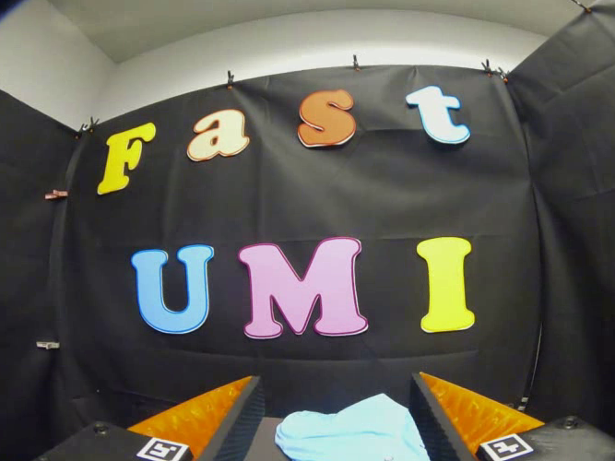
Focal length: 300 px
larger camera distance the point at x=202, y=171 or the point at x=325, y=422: the point at x=202, y=171
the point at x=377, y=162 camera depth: 35.2 in
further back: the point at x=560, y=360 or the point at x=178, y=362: the point at x=178, y=362
